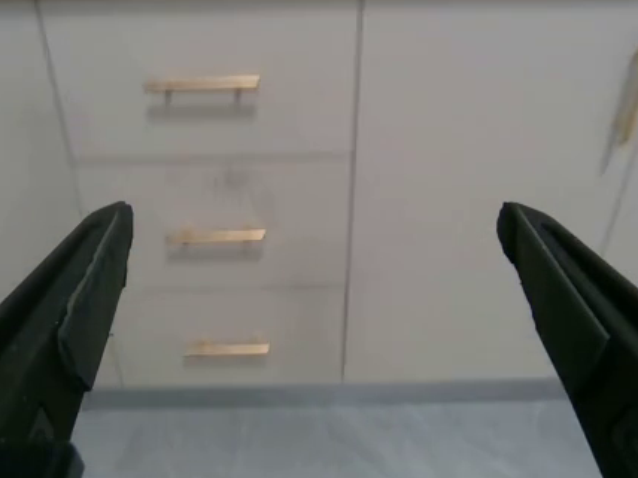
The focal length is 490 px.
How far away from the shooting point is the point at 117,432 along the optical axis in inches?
35.06

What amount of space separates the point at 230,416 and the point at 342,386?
0.224 m

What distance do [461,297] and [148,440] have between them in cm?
62.2

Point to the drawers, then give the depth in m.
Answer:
(285, 49), 0.630 m

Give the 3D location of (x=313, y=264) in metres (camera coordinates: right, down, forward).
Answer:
(-0.010, 0.041, 0.801)

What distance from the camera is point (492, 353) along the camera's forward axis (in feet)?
3.123

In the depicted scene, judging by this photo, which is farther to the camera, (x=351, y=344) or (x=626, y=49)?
(x=351, y=344)

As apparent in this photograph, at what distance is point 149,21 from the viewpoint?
1.950ft

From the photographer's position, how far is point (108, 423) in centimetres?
90.5

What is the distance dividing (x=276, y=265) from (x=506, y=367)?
512 millimetres

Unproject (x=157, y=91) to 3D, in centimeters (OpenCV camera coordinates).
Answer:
(-21.8, -19.9, 63.5)

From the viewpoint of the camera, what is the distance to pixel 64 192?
0.700m

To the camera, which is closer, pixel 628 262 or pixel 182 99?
pixel 182 99

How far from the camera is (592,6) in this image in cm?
65.1

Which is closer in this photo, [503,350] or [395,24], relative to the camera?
[395,24]

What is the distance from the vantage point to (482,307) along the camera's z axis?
2.903 feet

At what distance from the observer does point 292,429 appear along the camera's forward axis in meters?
0.918

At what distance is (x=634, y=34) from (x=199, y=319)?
2.533ft
